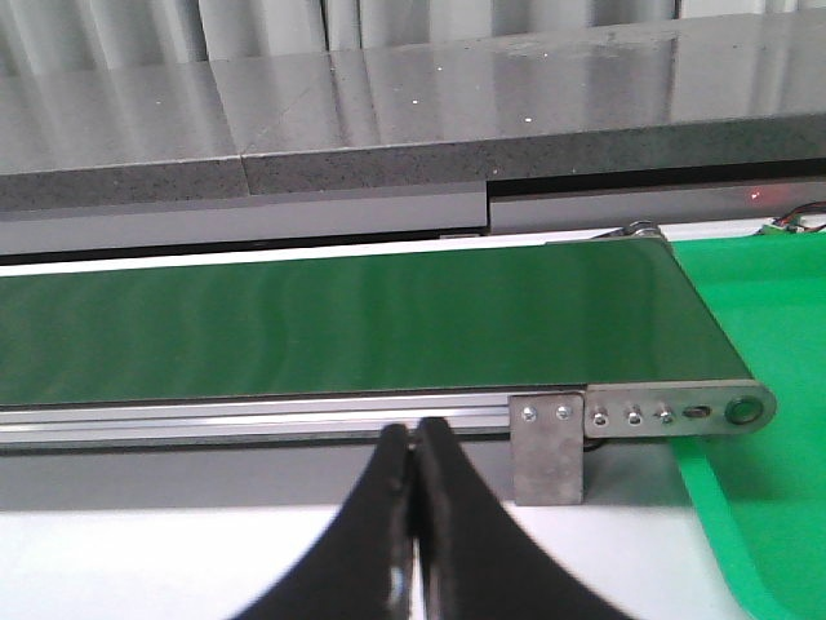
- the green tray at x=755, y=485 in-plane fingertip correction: 17.2 centimeters to the right; 13.1 centimeters down
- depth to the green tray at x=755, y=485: 32.2 centimeters
